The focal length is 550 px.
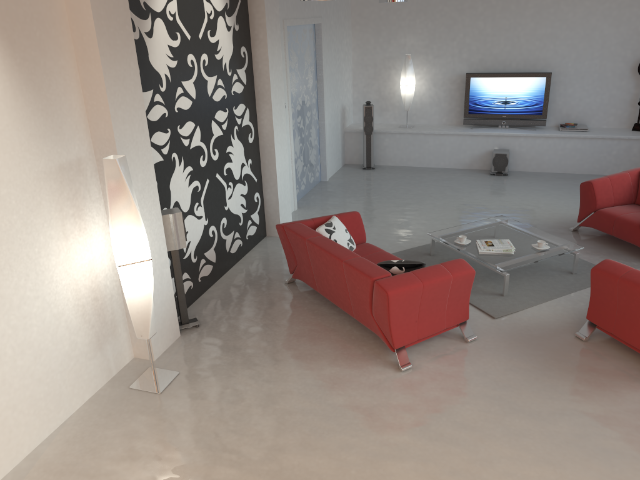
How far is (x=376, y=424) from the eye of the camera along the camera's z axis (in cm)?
377

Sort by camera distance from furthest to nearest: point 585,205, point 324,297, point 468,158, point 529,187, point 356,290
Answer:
point 468,158 → point 529,187 → point 585,205 → point 324,297 → point 356,290

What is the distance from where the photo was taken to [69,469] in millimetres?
3503

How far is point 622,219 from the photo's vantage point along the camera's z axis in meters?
6.10

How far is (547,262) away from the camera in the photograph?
19.7 feet

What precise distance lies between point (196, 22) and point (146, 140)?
1.54 meters

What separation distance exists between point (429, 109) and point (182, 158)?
20.3ft

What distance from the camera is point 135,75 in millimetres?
4044

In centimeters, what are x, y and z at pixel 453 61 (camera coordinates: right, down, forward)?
(232, -310, 964)

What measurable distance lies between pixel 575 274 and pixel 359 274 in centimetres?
272

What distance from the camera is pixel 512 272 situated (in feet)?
19.1

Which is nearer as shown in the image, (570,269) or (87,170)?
(87,170)

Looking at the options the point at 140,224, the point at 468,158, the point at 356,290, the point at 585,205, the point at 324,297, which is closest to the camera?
the point at 140,224

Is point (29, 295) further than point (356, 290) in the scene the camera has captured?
No

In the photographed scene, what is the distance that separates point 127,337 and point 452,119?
291 inches

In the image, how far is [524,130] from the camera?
9.30 meters

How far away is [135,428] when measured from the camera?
383 centimetres

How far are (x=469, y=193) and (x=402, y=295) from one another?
4.69 meters

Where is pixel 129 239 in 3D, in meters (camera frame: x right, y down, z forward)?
(-1.29, -0.01, 3.77)

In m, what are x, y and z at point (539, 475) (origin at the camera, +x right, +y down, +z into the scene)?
(1.31, 1.41, 3.30)

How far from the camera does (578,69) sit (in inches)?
358

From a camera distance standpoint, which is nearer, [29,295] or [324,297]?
[29,295]

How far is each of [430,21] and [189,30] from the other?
5.76 m
